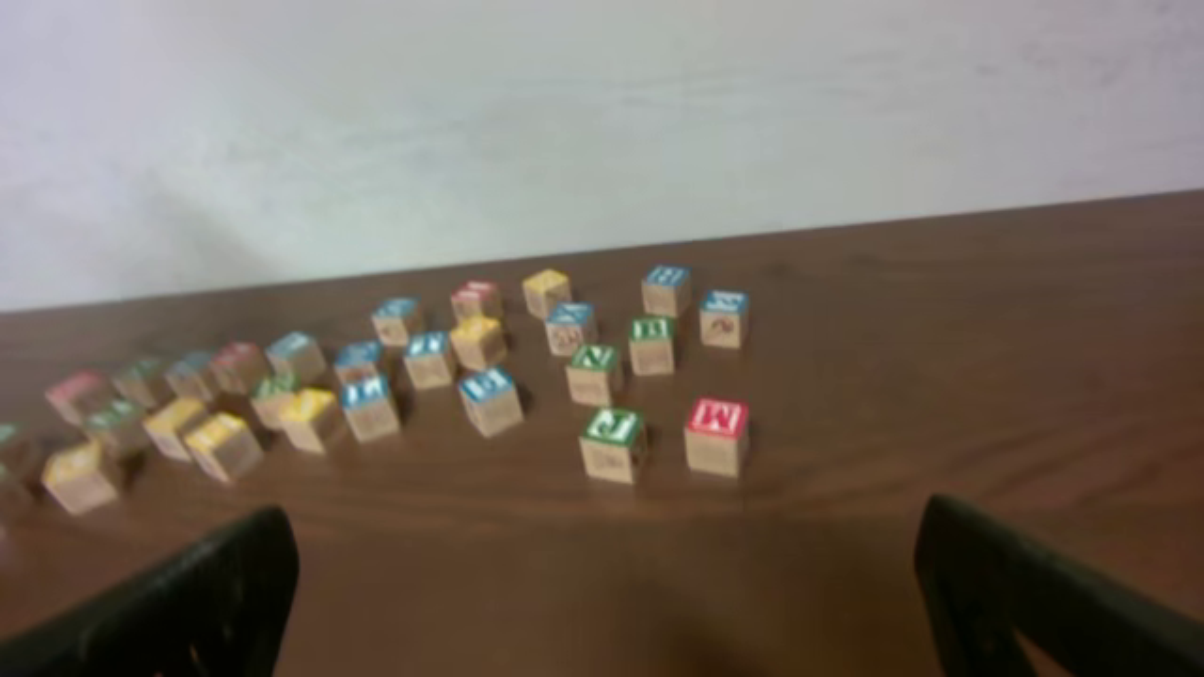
which direction does the blue-faced cube at (486, 388) need to be dragged to reach the tan cube at (222, 444), right or left?
Left
Considering the gripper fingers open to 17mm, is the blue-faced cube at (486, 388) narrow enough to fit between them?
No
